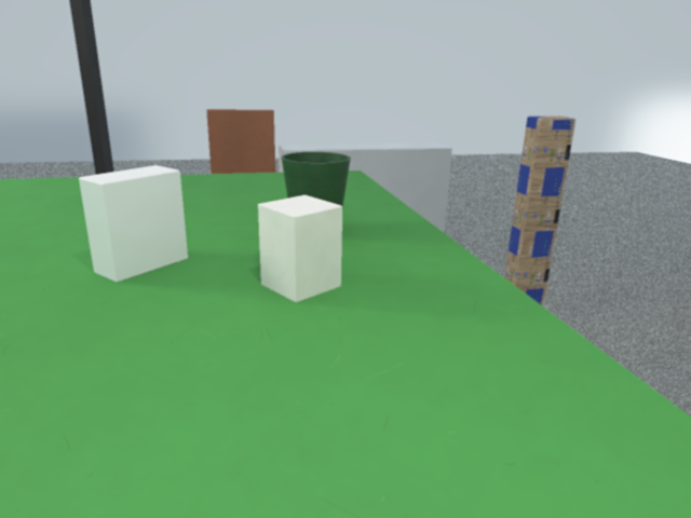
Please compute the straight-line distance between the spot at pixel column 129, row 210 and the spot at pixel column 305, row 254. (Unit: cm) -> 17
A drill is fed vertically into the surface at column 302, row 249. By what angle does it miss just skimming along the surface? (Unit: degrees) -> 0
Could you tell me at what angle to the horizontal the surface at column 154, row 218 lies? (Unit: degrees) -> 90
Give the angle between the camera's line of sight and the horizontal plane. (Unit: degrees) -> 21
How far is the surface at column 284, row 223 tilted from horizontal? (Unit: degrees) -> 90
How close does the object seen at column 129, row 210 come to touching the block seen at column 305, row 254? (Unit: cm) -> 10
